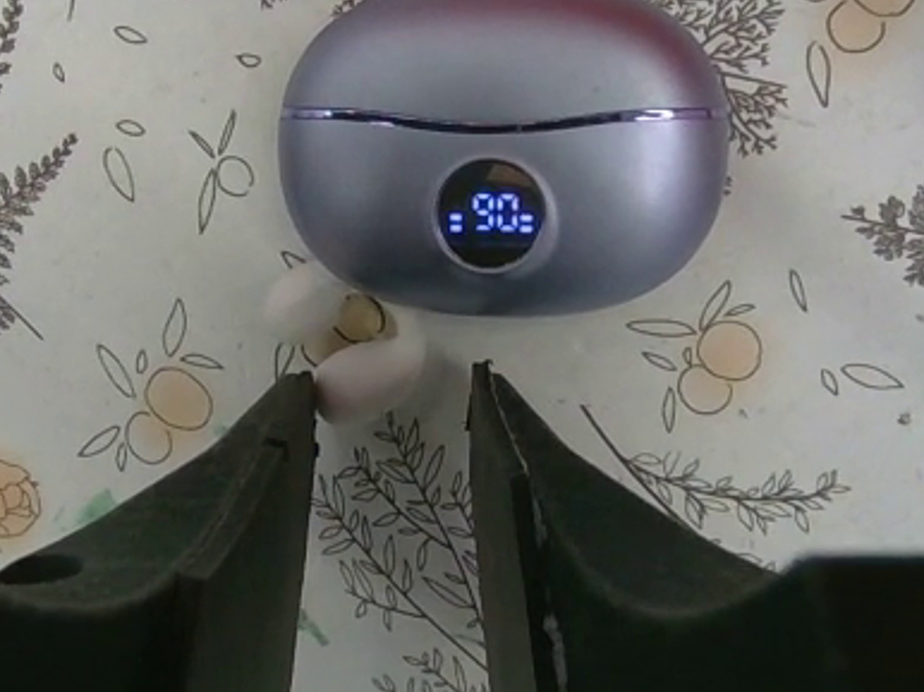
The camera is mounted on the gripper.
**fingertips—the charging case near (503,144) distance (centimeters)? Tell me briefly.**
Roughly 5 cm.

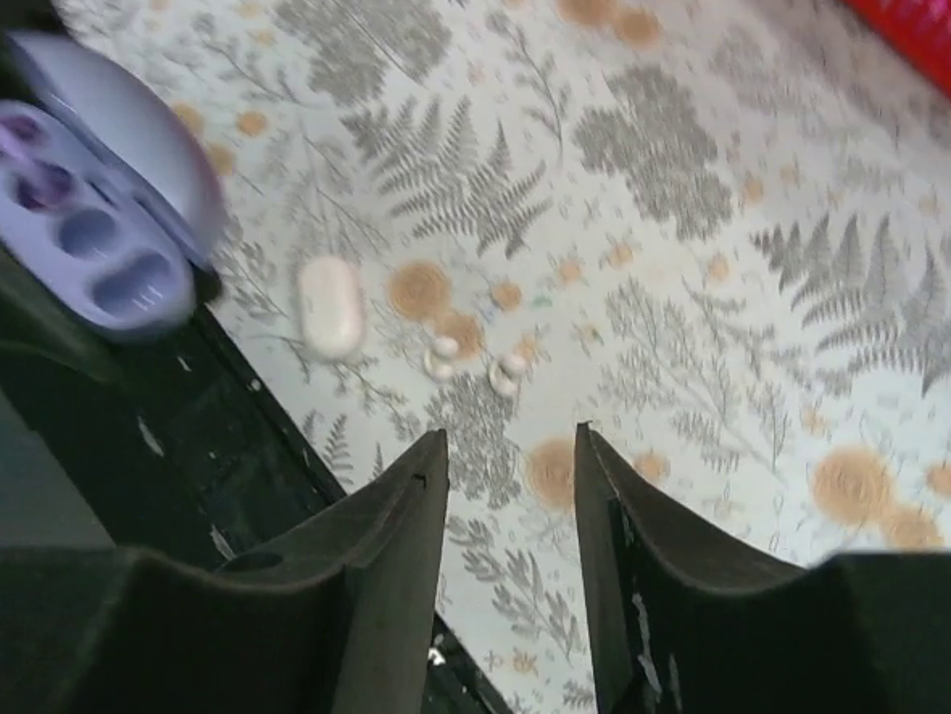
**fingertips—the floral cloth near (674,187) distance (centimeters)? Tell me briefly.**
Roughly 31 cm.

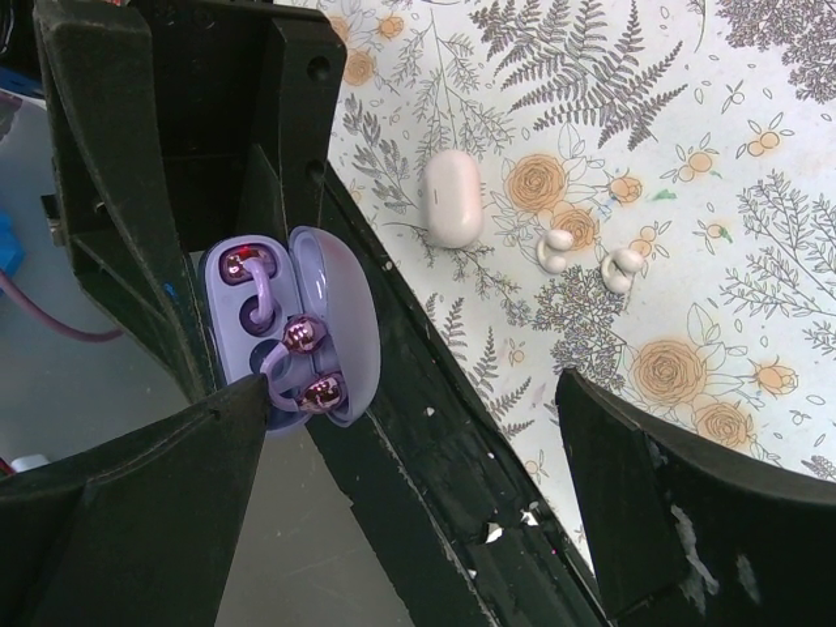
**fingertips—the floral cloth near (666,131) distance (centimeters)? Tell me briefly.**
Roughly 26 cm.

